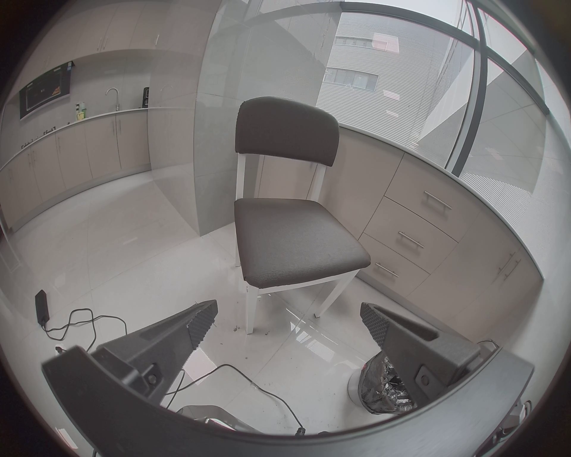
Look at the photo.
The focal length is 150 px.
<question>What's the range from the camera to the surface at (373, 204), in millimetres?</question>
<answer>approximately 696 millimetres</answer>
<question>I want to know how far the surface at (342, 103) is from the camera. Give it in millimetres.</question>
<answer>approximately 994 millimetres</answer>
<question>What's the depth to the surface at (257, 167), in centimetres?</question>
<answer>approximately 102.0 centimetres</answer>
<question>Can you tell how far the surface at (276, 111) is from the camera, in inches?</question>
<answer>approximately 16.5 inches</answer>
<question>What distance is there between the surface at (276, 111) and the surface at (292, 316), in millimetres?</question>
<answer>approximately 832 millimetres</answer>
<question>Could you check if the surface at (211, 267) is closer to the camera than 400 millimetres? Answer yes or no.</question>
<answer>no</answer>
